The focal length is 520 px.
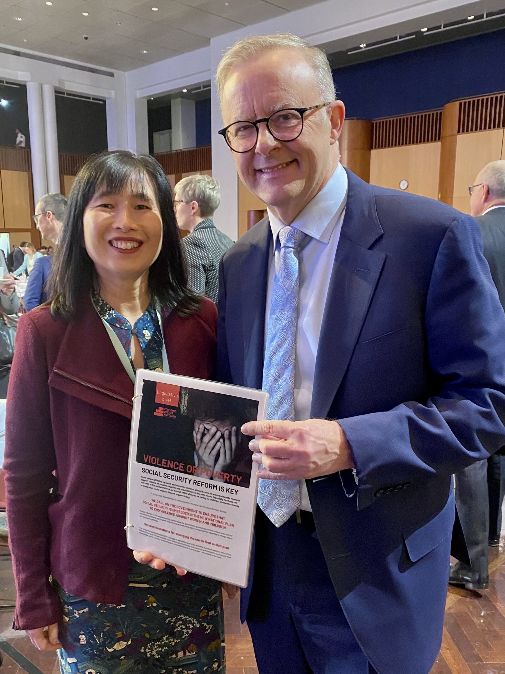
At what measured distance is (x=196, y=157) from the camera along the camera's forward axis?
45.0 ft

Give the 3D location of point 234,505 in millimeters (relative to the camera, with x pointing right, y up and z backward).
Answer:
(-38, -356, -1107)

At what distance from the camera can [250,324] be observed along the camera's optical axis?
1.35 meters

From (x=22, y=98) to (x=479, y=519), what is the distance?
1423cm

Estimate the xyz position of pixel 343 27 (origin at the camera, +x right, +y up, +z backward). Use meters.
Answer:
(1.70, 5.81, -9.82)

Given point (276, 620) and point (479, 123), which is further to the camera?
point (479, 123)

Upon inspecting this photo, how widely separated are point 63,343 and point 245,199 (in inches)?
438

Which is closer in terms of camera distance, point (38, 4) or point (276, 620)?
point (276, 620)

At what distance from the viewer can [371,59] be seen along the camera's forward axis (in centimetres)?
1143

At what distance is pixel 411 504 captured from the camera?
1228mm

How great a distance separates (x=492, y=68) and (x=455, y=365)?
11.1 metres

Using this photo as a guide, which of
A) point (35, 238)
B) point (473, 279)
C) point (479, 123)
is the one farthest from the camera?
point (35, 238)

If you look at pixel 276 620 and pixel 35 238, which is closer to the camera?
pixel 276 620

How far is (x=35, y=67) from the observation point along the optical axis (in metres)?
12.9

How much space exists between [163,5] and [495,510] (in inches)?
418

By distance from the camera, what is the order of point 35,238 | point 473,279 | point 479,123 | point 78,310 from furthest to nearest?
point 35,238 > point 479,123 > point 78,310 > point 473,279

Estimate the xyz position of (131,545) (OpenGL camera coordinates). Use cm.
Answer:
(-28, -49, -123)

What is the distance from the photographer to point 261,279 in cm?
138

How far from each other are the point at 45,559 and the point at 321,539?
69 centimetres

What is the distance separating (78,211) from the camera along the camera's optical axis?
4.33 ft

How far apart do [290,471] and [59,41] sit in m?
14.0

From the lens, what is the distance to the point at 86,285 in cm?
137

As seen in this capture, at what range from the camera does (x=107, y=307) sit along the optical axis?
1.36m
